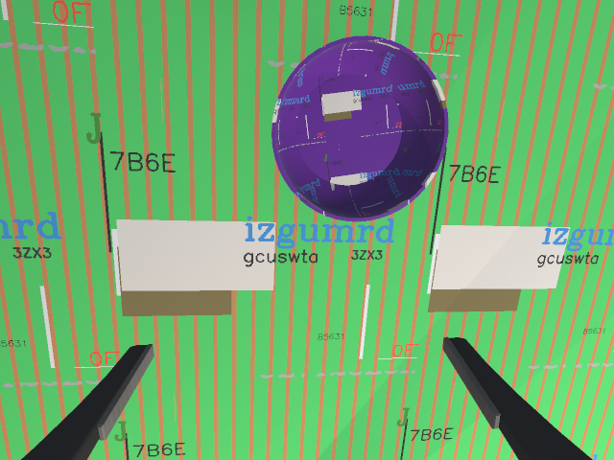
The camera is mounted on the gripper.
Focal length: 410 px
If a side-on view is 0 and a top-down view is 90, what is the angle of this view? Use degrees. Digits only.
72
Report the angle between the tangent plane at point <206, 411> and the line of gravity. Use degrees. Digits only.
90
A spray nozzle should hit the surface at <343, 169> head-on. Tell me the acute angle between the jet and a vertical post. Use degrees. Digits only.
0
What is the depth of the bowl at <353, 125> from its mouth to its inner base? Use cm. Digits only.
3.1
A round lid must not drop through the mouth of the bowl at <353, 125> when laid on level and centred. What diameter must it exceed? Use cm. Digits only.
9.7
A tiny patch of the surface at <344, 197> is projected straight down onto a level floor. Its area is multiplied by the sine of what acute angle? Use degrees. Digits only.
35
